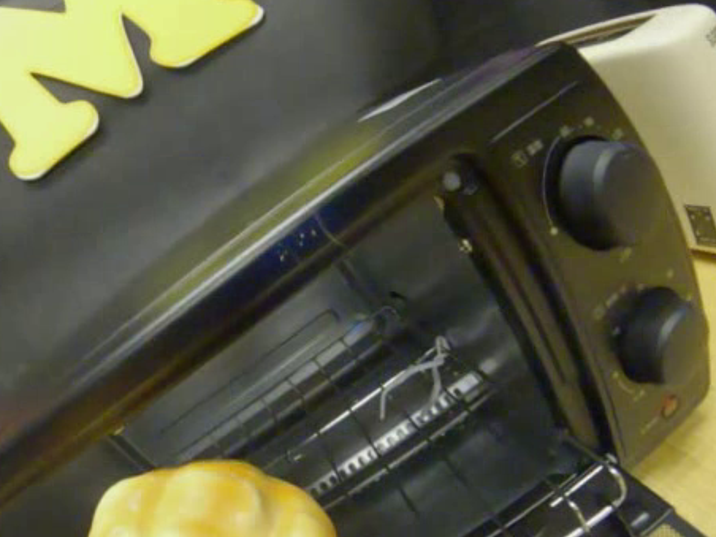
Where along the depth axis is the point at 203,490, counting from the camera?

Close to 4.4 inches.

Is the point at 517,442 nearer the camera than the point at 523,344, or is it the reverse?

Pretty sure it's the point at 523,344.

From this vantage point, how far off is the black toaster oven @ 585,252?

About 5.9 inches from the camera.

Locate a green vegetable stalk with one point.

The camera can't see the green vegetable stalk from here.

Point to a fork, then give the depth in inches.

This photo doesn't show any fork.

